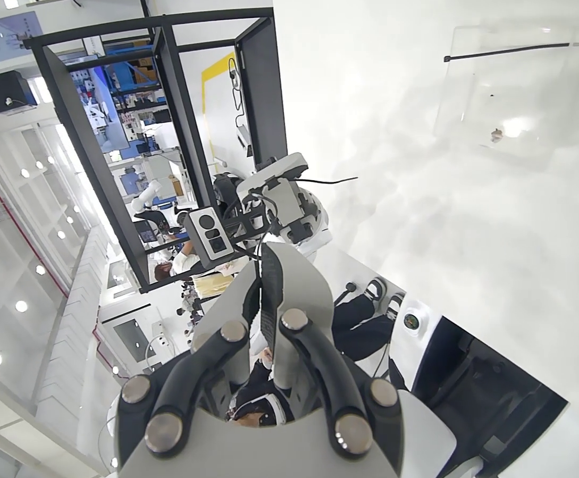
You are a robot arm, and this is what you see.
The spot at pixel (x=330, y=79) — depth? 0.415 metres
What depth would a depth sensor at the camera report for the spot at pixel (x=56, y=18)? 2.782 metres
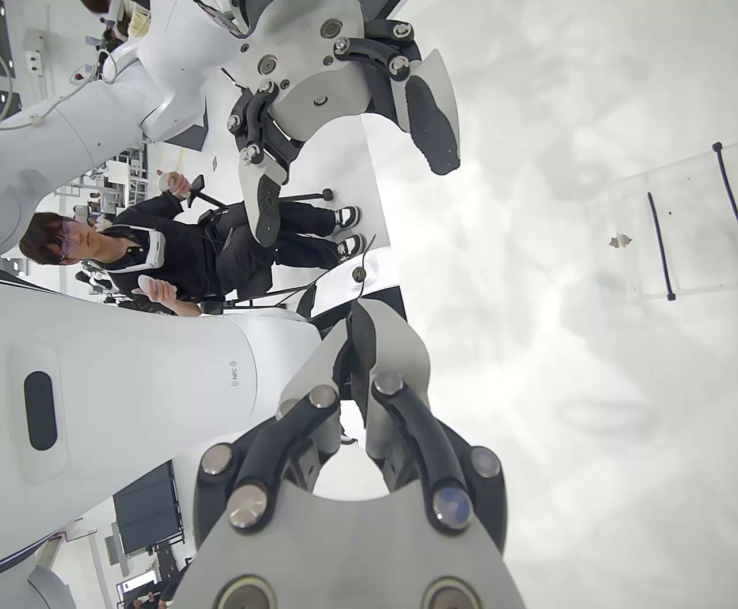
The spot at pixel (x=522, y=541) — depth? 0.292 metres
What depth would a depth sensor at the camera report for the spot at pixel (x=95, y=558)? 3.004 metres
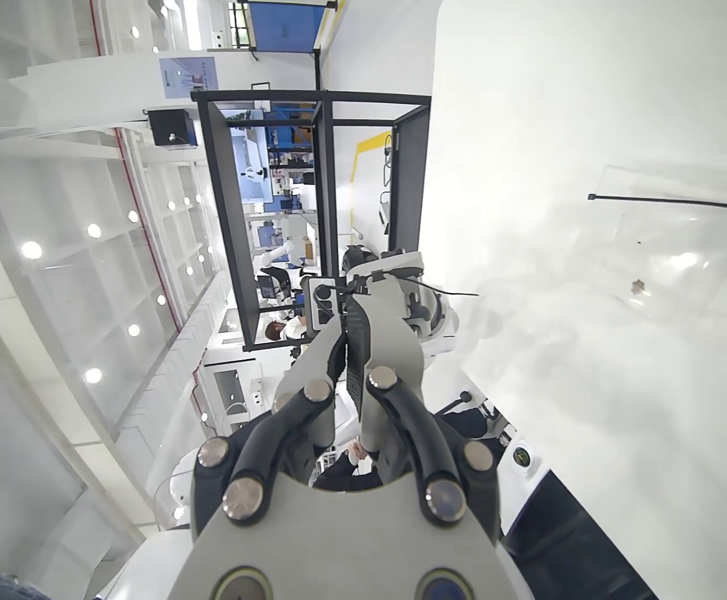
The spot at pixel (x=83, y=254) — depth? 3.032 metres
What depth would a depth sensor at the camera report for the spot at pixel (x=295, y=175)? 4.362 metres
